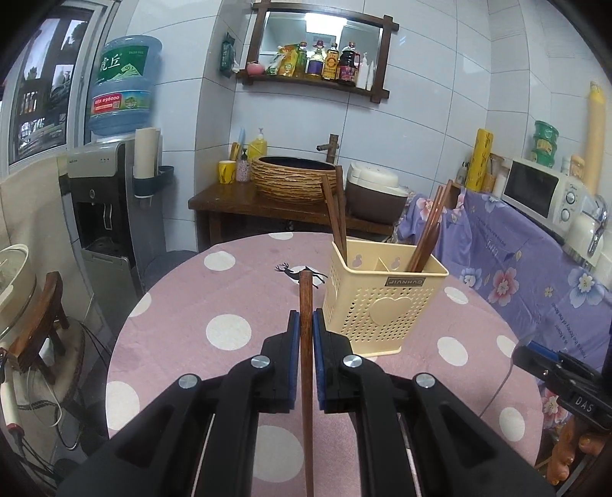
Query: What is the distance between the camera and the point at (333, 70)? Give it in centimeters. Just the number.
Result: 85.4
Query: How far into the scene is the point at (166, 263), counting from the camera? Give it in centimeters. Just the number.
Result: 85.0
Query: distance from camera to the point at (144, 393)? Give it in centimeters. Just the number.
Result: 20.0
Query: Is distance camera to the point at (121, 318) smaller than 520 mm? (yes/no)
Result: No.
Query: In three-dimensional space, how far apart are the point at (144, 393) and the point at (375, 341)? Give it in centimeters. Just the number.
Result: 31.7
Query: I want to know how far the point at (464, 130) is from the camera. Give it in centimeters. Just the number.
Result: 102.5
